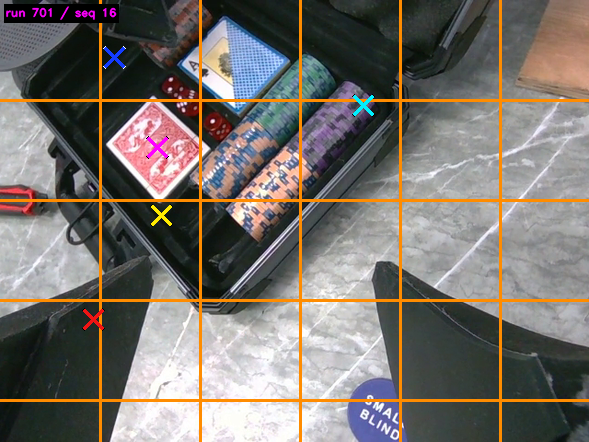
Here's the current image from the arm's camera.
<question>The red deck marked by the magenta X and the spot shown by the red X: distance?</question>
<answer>27.6 cm</answer>
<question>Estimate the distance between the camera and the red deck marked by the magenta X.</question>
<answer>35.3 cm</answer>
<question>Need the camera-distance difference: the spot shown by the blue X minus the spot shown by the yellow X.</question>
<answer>7.8 cm</answer>
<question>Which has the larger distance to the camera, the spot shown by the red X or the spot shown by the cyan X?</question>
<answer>The spot shown by the cyan X</answer>
